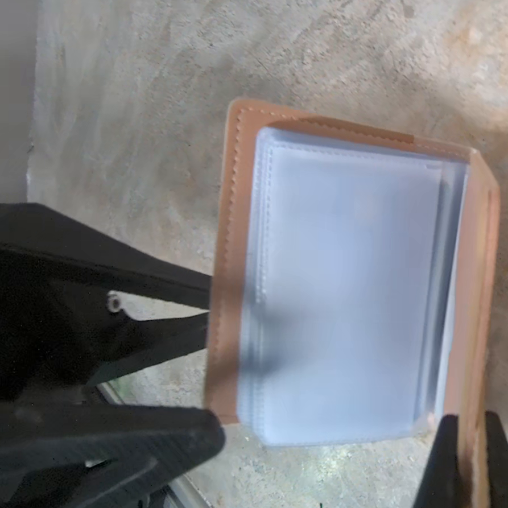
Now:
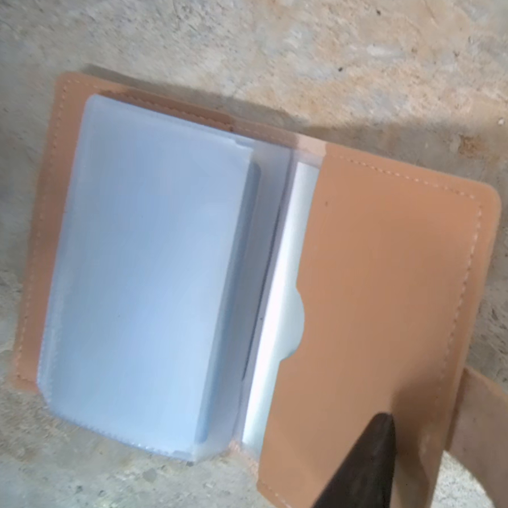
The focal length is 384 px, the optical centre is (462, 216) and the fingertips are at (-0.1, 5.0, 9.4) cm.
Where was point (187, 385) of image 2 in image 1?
[399, 371]
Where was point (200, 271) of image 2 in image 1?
[401, 282]
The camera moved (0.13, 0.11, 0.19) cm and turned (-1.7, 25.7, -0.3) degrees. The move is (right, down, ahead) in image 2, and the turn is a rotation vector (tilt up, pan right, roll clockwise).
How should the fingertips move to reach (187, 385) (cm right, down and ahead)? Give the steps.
Same point in image 1: (399, 371)
Lens distortion: small
Corrected for the turn = (399, 371) rotated by (1.7, -25.7, 0.3) degrees = (194, 387)
Disparity in x = 194 - 187 = 7 px, too small to triangulate
Estimated depth ~ 12.2 cm
Right of the camera ~ -8.7 cm
Down from the camera ~ 5.0 cm
Offset = (right, down, depth) - fingertips = (-8.7, 5.0, 12.2) - (-0.1, 5.0, 9.4) = (-8.6, 0.0, 2.8) cm
Is that point where the fingertips would close? no
